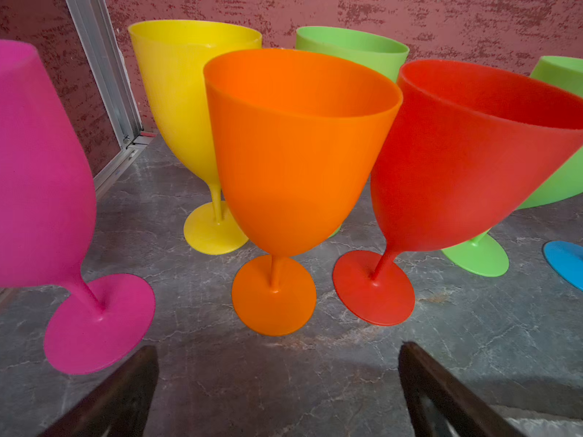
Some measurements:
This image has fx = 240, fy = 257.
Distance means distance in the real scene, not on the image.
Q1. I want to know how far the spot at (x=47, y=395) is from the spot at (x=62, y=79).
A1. 344 millimetres.

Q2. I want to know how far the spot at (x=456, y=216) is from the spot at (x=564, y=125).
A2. 66 millimetres.

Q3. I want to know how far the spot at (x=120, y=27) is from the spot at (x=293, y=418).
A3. 487 millimetres.

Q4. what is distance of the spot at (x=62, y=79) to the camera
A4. 300 millimetres.

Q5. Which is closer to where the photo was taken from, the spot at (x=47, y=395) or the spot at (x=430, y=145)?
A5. The spot at (x=430, y=145).

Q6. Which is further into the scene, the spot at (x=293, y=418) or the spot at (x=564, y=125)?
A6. The spot at (x=293, y=418).

